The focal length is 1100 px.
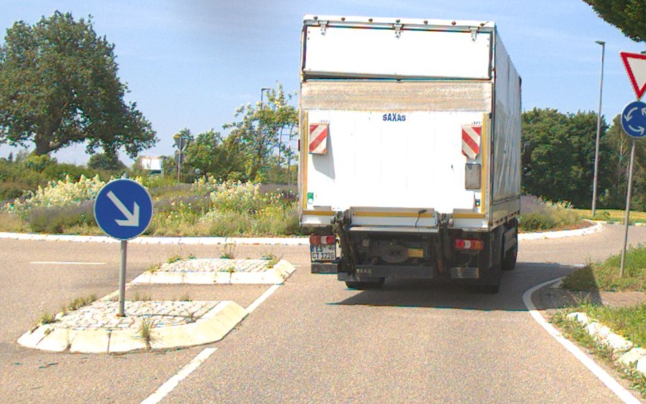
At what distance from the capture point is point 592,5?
66.5 ft

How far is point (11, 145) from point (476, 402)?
78.2 metres

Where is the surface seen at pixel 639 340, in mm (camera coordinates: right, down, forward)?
(2949, 1230, 9997)

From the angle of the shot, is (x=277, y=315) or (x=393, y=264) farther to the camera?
(x=393, y=264)

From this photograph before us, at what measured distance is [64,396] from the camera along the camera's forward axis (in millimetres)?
8303

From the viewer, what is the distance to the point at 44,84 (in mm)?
77080

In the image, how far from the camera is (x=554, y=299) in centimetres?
1539

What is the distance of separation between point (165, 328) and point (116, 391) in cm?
232

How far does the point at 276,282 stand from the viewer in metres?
17.6

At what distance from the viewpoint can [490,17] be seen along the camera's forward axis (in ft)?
45.2

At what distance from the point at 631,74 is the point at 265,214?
1432 centimetres

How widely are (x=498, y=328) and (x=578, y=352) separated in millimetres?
1932

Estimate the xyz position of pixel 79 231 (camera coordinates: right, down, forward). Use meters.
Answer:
(-6.62, 0.76, 30.71)

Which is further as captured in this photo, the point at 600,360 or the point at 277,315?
the point at 277,315

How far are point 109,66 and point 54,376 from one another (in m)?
71.3

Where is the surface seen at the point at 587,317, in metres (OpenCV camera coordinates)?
(3.02, 1.26, 12.32)

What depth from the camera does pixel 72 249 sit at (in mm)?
26233

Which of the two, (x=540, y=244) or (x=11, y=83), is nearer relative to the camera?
(x=540, y=244)

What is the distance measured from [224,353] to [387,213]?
4178 mm

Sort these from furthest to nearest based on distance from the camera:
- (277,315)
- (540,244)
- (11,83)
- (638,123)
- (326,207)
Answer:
1. (11,83)
2. (540,244)
3. (638,123)
4. (326,207)
5. (277,315)

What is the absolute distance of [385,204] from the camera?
13955 millimetres

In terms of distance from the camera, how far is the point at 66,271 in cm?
1995

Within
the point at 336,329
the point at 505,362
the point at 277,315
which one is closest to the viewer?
the point at 505,362
